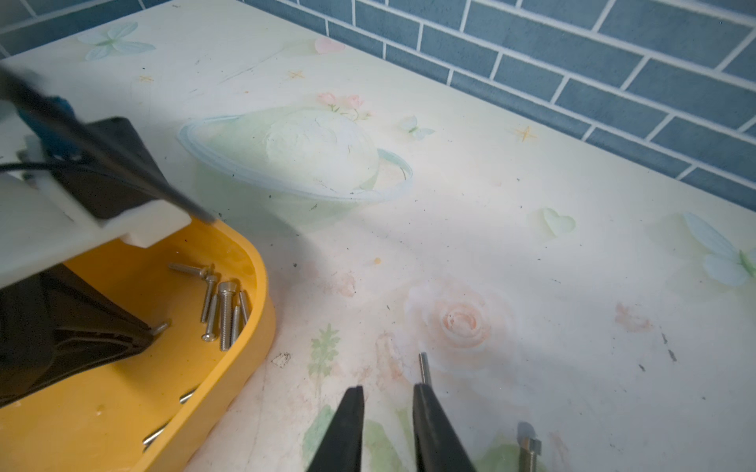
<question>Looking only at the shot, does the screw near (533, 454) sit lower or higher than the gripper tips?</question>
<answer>In the shot, the screw near (533, 454) appears lower than the gripper tips.</answer>
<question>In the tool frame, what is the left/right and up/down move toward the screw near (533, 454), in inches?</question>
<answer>The gripper should go 3.9 in right and 4.1 in down.</answer>
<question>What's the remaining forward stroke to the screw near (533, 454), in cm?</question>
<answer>Roughly 3.6 cm ahead of the tips.</answer>
